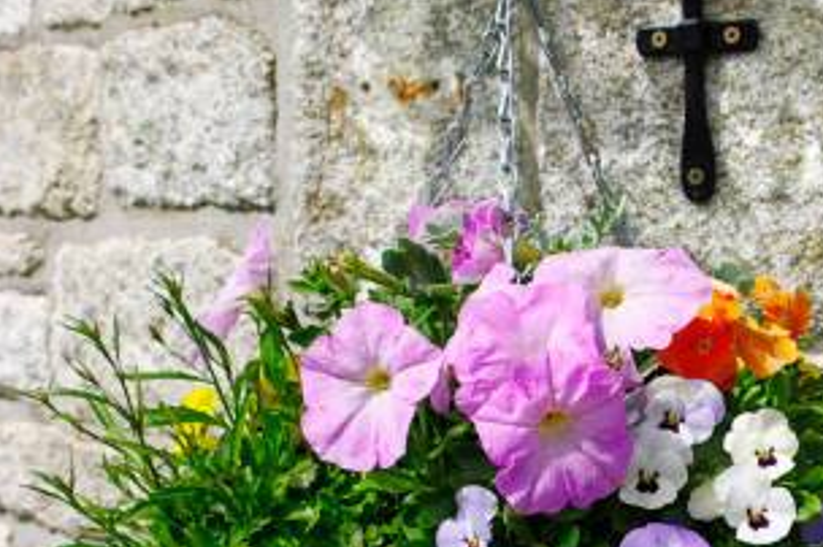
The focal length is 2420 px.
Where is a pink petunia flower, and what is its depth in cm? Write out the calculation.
Position in the image: (366, 388)
Endpoints: (339, 464), (391, 310)
Size in pixels = √((391 - 339)² + (464 - 310)²) = 163 px
Physical size ≈ 9.6 cm
Distance = focal length · physical size / size in pixels = 2420 · 9.6 / 163 = 142.5 cm
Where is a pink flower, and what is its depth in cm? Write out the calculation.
Position in the image: (634, 291)
Endpoints: (537, 269), (707, 301)
Size in pixels = √((707 - 537)² + (301 - 269)²) = 173 px
Physical size ≈ 10.1 cm
Distance = focal length · physical size / size in pixels = 2420 · 10.1 / 173 = 141.3 cm
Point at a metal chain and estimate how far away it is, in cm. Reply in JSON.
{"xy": [504, 58], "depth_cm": 179.8}
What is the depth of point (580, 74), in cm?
178.1
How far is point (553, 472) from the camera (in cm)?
137.1
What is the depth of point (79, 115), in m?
2.222
